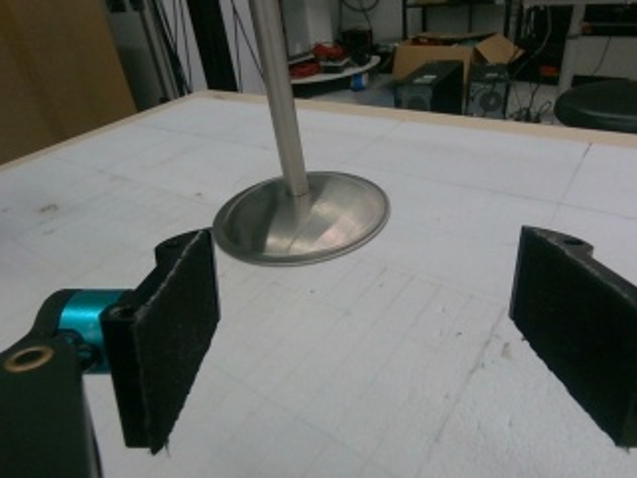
<question>does the point at column 16, row 353 sit further than 10 cm away from the lens</question>
<answer>No.</answer>
<question>If I'm looking through this camera, how far away is the point at column 124, row 70? Tell me briefly.</question>
<answer>The depth is 236.4 cm.</answer>
<question>The point at column 542, row 385: less than 33 cm from camera?</question>
<answer>Yes.</answer>
<question>Which has the lower depth value, the point at column 82, row 68 or the point at column 428, row 176? Tell me briefly.</question>
<answer>That's the point at column 428, row 176.</answer>
